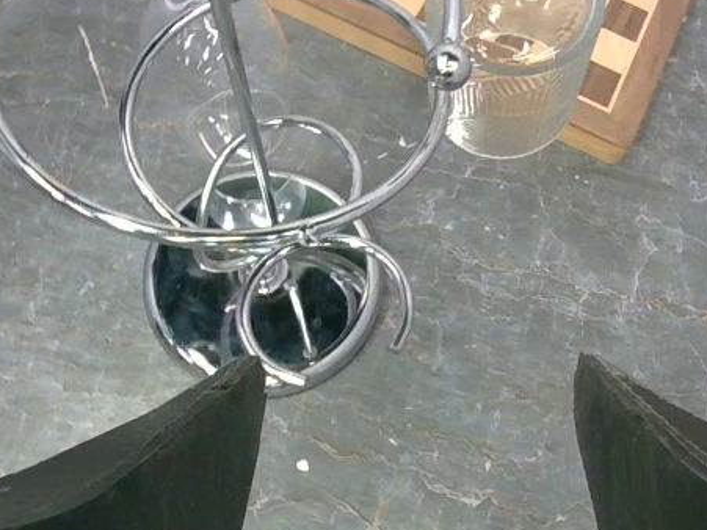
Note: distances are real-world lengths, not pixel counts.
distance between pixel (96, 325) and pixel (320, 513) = 18 cm.
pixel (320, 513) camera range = 39 cm.
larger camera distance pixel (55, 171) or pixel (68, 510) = Pixel (55, 171).
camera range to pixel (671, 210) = 46 cm.
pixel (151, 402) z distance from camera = 41 cm.
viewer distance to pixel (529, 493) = 39 cm.
